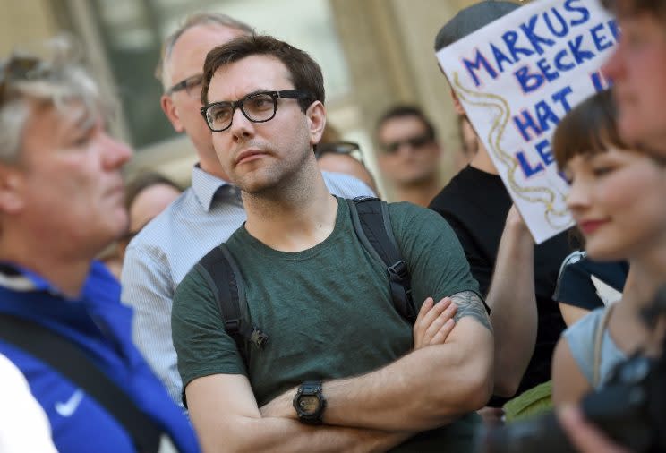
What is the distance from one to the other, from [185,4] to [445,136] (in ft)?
8.36

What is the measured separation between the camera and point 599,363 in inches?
108

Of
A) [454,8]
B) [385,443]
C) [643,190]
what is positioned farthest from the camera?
[454,8]

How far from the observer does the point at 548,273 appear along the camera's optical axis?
4.17 m

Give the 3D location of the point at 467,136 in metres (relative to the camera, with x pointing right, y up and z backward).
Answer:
(0.69, 0.46, -5.90)

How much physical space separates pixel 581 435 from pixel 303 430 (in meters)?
1.50

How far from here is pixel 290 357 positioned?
3.59 meters

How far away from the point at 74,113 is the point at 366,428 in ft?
4.36

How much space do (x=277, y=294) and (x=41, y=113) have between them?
1.12 meters

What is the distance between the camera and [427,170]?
22.5 feet

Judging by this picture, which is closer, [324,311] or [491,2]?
[324,311]

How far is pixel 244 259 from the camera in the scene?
3793 mm

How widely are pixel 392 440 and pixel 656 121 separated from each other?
1504 mm

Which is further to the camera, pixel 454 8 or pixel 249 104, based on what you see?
pixel 454 8

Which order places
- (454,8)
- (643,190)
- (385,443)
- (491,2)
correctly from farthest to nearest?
(454,8), (491,2), (385,443), (643,190)

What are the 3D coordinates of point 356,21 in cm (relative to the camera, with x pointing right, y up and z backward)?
(19, 163, -906)

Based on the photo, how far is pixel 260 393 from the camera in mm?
3639

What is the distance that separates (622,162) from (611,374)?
0.62 meters

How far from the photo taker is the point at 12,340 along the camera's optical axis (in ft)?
8.98

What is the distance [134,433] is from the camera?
2762mm

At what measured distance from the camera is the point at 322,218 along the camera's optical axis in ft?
12.8

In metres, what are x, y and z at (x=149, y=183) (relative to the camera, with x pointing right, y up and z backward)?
(-1.02, 0.24, -6.37)

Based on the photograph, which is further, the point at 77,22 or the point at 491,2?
the point at 77,22
